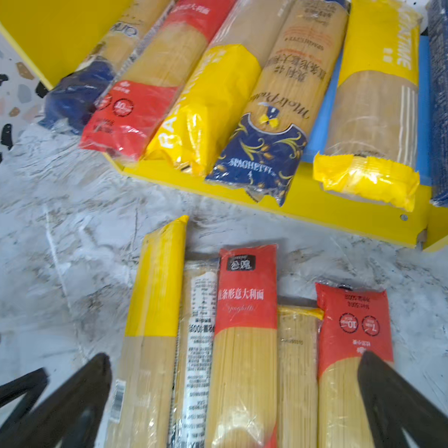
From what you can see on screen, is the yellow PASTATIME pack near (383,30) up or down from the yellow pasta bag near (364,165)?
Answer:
Up
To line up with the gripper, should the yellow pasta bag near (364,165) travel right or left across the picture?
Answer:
Left
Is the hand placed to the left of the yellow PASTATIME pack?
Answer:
Yes
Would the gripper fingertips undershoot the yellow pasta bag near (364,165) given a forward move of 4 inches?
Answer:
Yes
